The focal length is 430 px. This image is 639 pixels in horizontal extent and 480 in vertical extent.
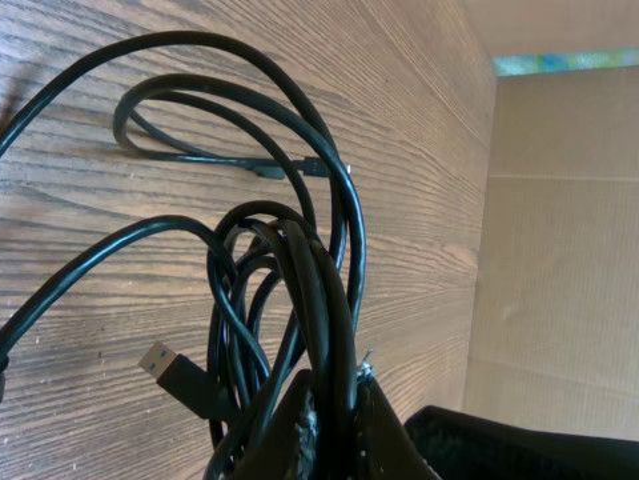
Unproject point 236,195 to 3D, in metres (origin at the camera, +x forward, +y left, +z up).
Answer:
(0.291, 0.055, 0.030)

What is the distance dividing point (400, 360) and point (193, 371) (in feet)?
1.444

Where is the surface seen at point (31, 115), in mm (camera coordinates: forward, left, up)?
(185, 120, 52)

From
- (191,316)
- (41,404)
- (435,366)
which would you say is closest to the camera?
(41,404)

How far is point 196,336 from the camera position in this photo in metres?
0.274

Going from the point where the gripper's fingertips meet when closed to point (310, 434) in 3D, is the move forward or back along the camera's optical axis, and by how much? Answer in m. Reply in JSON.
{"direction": "back", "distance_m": 0.020}

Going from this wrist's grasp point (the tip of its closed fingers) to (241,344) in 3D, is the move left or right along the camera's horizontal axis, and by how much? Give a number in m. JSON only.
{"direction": "left", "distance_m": 0.034}

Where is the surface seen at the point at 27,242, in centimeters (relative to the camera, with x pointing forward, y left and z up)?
(19.0, 12.5, -0.1)

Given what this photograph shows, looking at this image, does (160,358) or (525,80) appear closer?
(160,358)

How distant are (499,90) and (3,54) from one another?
904mm

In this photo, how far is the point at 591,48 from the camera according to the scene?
0.748 metres

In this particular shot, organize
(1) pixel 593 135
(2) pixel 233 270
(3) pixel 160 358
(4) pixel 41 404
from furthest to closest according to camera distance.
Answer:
(1) pixel 593 135 → (4) pixel 41 404 → (3) pixel 160 358 → (2) pixel 233 270

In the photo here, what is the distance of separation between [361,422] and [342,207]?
73 mm

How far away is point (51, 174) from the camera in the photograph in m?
0.196

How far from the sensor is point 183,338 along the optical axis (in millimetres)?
265

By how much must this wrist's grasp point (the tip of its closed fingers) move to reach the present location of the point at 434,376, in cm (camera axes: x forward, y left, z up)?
(60.7, -18.6, -19.1)

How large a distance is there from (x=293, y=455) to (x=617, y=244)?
889 millimetres

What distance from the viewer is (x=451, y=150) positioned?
2.193ft

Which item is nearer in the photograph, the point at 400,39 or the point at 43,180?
the point at 43,180

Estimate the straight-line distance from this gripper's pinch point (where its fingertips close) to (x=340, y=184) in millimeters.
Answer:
62

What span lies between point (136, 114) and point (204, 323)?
0.130 meters

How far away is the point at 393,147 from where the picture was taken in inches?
19.21

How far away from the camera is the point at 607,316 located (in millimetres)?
762

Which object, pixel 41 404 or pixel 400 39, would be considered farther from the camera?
pixel 400 39

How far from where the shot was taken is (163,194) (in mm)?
244

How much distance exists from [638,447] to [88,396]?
0.768 ft

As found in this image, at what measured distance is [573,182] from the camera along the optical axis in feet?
2.637
